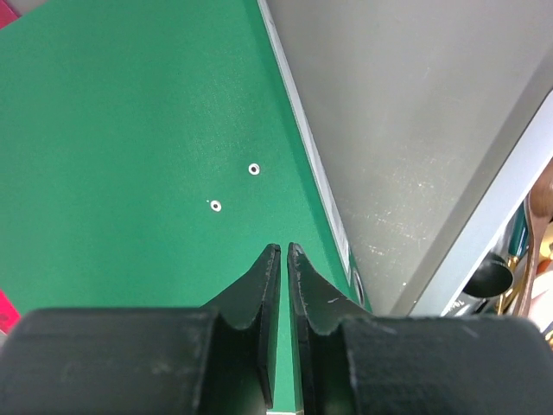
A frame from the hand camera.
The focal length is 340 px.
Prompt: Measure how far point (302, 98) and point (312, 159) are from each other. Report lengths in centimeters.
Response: 6.9

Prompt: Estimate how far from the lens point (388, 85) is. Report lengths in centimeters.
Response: 23.6

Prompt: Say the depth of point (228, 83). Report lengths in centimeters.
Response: 17.0

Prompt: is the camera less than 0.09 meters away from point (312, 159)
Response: nope

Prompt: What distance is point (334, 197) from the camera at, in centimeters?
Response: 26.9

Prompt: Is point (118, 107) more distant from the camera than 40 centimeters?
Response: nope

